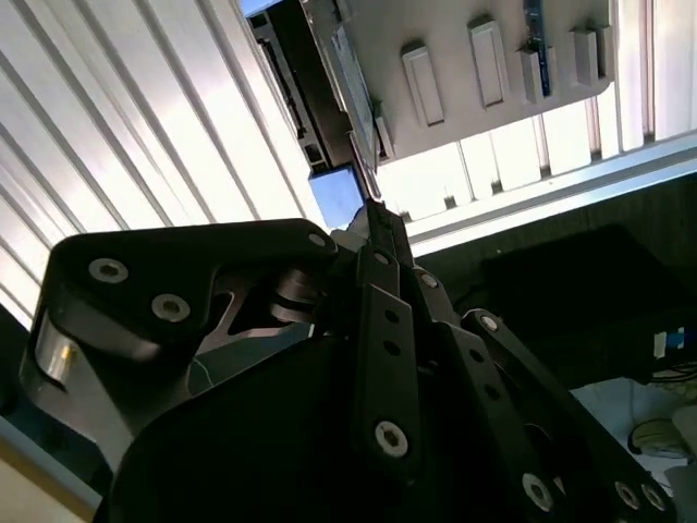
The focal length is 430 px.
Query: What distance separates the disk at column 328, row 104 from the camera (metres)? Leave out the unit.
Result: 0.176
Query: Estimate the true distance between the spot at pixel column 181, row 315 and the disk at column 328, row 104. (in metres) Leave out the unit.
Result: 0.125
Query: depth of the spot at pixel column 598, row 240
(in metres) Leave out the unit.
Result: 1.225
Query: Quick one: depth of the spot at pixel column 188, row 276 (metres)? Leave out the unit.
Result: 0.085
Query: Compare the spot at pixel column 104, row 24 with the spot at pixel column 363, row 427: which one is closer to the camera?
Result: spot at pixel column 363, row 427
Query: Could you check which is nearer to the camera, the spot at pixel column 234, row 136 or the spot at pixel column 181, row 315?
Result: spot at pixel column 181, row 315
